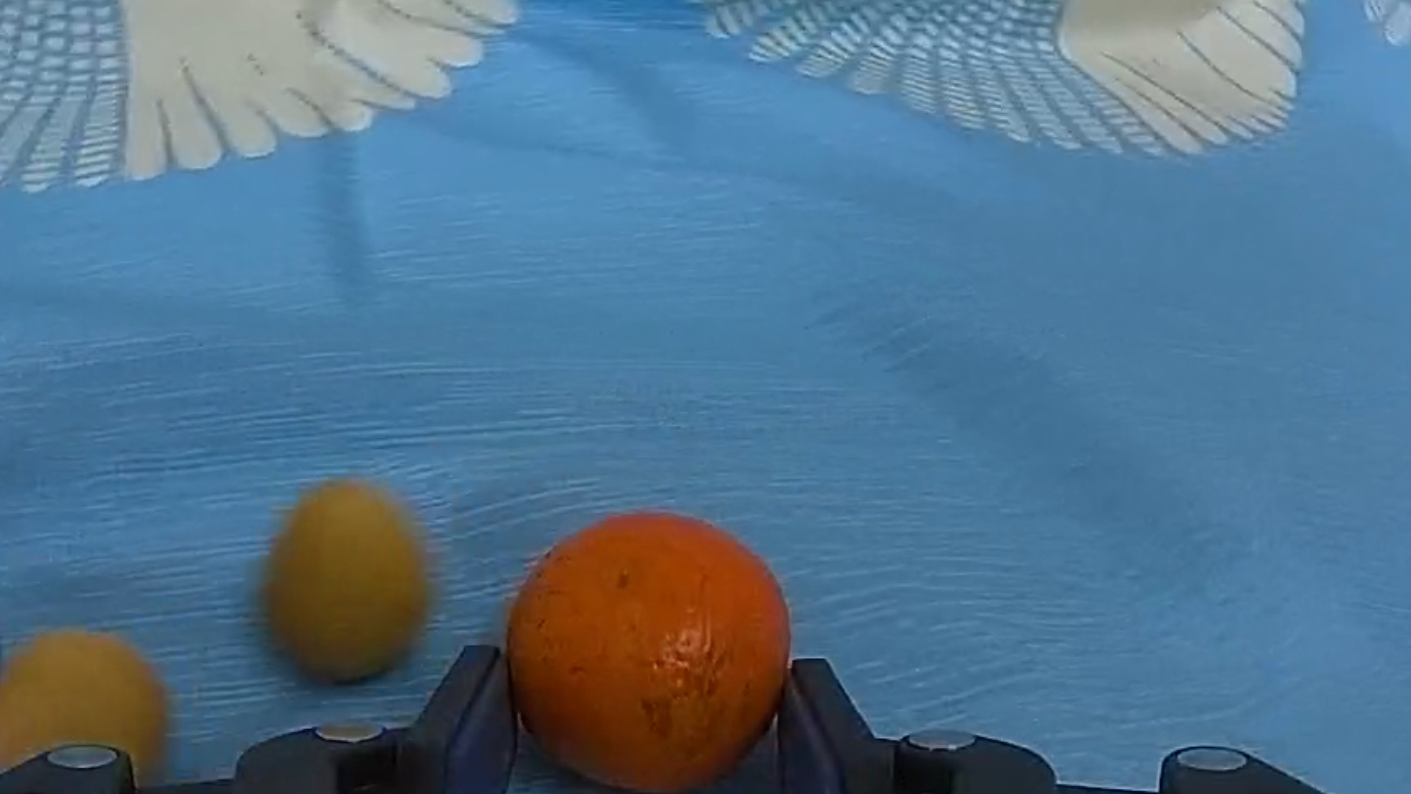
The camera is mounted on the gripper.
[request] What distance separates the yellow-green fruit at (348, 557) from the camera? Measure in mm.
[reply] 163 mm.
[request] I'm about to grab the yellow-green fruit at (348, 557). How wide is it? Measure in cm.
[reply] 2.3 cm.
